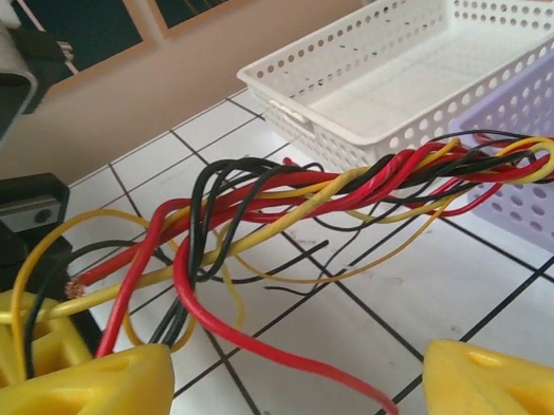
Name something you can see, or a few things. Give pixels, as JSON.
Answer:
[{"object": "cables", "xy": [373, 178]}]

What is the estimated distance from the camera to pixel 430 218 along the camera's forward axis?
32.8 cm

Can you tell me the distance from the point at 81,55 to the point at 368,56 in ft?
1.317

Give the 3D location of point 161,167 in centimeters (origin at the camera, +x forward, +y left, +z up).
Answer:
(54.8, 15.0, 5.2)

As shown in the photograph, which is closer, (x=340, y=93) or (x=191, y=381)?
(x=191, y=381)

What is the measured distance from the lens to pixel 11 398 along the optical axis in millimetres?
69

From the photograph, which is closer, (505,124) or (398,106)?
(505,124)

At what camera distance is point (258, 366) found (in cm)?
28.5

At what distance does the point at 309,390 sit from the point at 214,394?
66 millimetres

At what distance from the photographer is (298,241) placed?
1.194ft

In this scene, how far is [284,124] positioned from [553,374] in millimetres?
405

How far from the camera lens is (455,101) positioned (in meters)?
0.317

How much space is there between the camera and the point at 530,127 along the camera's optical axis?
32.5 cm

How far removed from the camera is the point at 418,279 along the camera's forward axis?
0.297m

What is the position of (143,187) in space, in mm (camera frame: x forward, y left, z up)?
(522, 166, 25)

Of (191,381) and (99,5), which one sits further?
(99,5)

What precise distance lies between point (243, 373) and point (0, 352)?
0.206 meters

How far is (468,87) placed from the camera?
31.6 centimetres
